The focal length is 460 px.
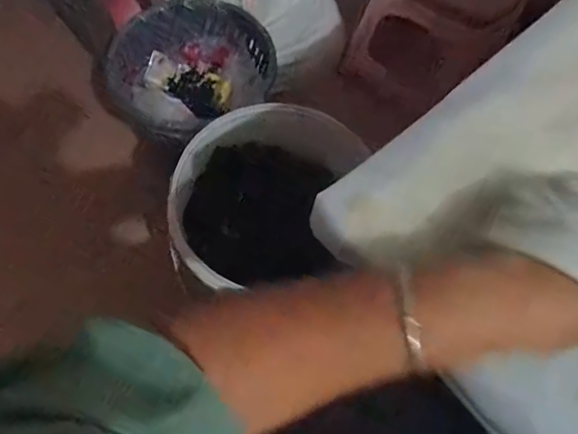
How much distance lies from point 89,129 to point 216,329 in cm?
77.4

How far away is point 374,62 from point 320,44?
121 millimetres

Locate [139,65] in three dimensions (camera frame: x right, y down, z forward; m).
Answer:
(-0.274, -0.276, 0.804)

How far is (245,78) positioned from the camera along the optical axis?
32.34 inches

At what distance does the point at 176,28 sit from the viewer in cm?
80.7

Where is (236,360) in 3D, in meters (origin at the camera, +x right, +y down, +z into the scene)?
(-0.032, 0.085, 0.271)

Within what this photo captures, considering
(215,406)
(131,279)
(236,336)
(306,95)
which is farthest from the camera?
(306,95)

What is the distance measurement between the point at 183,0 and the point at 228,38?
0.335 feet

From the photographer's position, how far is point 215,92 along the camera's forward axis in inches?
33.15

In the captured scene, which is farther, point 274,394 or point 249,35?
point 249,35

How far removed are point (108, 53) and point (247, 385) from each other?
684 millimetres

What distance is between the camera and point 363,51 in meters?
0.982

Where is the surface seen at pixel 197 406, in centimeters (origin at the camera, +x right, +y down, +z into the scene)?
(-4.5, 9.1, 21.8)

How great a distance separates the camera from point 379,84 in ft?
3.261

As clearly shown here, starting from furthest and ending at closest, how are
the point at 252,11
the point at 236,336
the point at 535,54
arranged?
the point at 252,11
the point at 535,54
the point at 236,336

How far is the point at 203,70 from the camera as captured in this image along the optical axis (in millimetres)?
839

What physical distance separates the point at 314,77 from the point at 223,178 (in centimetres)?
42.8

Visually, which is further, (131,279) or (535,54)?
(131,279)

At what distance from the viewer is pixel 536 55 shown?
0.408 metres

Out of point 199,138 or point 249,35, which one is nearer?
point 199,138

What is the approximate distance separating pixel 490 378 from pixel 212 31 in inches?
28.88

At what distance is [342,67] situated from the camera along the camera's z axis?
3.380 feet

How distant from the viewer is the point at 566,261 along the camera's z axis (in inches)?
10.77
